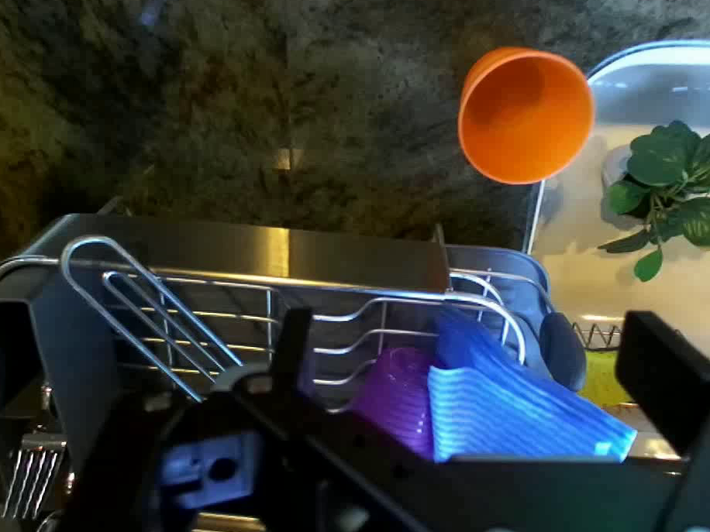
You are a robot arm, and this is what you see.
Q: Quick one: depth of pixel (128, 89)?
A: 41.8cm
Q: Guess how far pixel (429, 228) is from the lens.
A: 45.5cm
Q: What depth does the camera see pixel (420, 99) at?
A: 40.6cm
